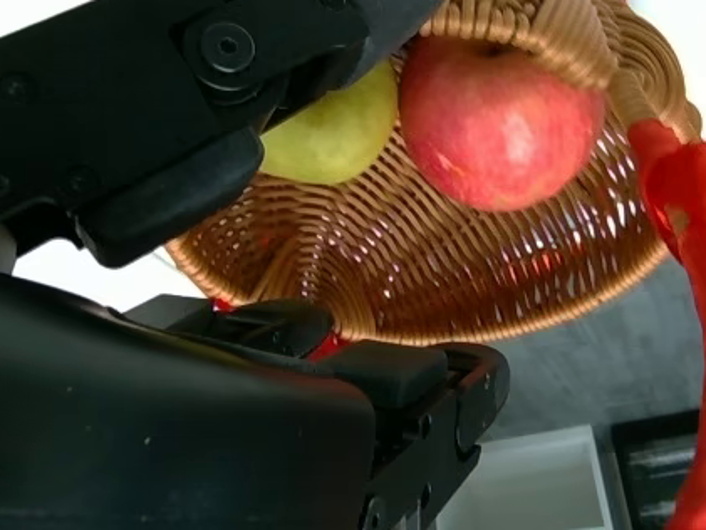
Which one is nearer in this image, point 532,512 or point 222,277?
point 222,277

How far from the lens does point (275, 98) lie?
8.9 centimetres

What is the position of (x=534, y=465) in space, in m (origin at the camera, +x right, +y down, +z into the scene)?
(0.913, 1.006, 3.367)

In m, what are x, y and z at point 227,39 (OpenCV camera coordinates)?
(-0.016, -0.029, 0.084)

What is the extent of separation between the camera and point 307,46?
0.09 m

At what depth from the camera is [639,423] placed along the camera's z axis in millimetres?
3125

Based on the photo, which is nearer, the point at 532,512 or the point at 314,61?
the point at 314,61

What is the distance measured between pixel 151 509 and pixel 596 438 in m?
3.46

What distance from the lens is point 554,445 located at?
3324mm

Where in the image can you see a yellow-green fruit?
(329, 133)

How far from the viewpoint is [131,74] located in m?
0.08

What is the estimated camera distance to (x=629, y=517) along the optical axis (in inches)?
119.50

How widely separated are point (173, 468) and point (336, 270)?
230mm

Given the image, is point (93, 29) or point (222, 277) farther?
point (222, 277)

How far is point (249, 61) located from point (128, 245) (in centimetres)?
2.8

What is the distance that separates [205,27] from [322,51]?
0.02 metres

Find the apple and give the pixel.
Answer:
(497, 118)

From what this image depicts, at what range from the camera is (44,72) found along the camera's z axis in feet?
0.25

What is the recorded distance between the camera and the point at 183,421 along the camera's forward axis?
0.215ft
